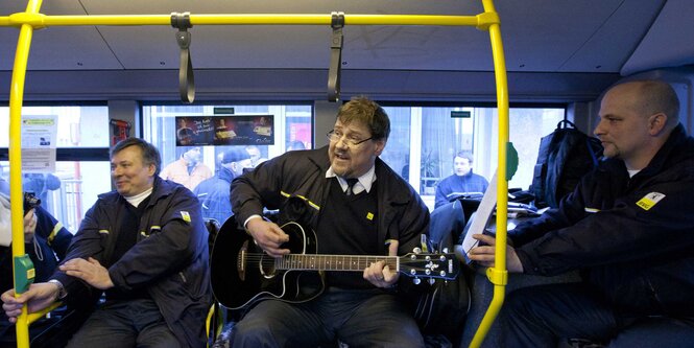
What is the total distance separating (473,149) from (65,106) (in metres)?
3.88

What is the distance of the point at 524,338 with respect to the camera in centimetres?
207

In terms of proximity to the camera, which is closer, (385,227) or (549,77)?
(385,227)

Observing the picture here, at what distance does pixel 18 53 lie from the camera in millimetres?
1719

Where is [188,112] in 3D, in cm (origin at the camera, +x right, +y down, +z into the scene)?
(-147, -57, 353)

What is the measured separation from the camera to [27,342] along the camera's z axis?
174 centimetres

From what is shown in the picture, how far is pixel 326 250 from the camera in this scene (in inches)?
91.0

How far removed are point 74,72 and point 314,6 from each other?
7.00ft

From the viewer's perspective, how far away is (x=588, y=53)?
282 centimetres

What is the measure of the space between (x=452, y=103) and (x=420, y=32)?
1.10 m

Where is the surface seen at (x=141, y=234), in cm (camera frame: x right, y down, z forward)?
(-130, 38, 241)

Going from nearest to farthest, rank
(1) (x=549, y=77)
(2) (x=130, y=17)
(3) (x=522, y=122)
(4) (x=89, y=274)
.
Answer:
(2) (x=130, y=17)
(4) (x=89, y=274)
(1) (x=549, y=77)
(3) (x=522, y=122)

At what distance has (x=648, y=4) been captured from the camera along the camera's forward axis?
7.77 feet

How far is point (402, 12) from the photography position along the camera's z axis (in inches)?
95.6

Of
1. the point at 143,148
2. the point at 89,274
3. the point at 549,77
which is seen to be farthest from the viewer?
the point at 549,77

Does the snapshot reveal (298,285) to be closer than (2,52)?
Yes

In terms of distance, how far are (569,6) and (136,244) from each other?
120 inches

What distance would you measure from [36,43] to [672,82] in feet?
15.1

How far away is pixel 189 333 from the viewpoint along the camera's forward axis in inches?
86.0

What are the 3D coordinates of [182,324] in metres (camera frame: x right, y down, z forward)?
(-0.95, 0.87, 2.20)

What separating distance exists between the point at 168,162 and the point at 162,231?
1512 millimetres

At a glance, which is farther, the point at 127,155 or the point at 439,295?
the point at 127,155

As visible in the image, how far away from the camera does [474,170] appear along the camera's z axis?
3744 millimetres
